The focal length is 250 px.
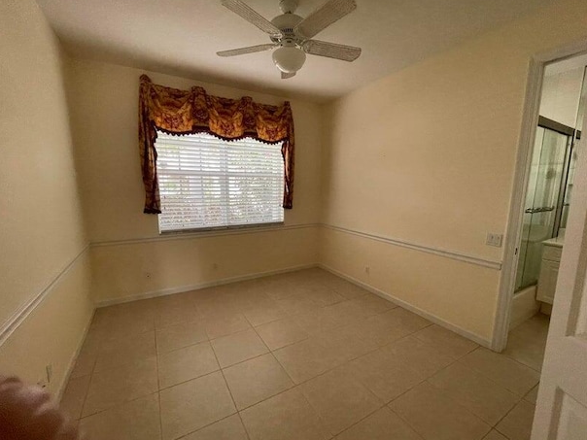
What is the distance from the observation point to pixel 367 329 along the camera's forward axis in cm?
236

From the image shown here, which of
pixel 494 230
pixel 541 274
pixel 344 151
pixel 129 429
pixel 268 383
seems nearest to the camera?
pixel 129 429

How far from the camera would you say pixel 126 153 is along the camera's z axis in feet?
8.91

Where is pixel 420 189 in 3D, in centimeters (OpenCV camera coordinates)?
(129, -31, 255)

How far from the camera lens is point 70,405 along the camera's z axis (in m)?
1.51

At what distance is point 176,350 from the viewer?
81.0 inches

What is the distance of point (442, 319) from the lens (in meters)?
2.44

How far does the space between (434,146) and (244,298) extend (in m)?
2.61

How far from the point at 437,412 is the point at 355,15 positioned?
2.64 m

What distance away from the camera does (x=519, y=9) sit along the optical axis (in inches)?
66.9

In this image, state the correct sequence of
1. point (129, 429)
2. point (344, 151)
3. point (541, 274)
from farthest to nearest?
point (344, 151)
point (541, 274)
point (129, 429)

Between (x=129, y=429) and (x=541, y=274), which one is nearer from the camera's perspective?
(x=129, y=429)

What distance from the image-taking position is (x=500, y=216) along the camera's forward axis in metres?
1.98

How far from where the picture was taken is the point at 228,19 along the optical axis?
6.02ft

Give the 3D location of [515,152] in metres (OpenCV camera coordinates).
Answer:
(1.66, -0.51, 1.88)

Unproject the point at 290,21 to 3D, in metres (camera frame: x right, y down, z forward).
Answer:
(-0.02, -1.30, 1.67)

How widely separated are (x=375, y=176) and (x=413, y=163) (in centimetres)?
52

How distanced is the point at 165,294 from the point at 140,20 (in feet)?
8.87

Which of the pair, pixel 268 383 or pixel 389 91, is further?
pixel 389 91

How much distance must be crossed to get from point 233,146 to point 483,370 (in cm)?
333

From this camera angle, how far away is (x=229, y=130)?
10.2ft

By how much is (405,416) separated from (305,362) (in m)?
0.73

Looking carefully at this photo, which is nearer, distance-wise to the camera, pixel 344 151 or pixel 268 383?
pixel 268 383
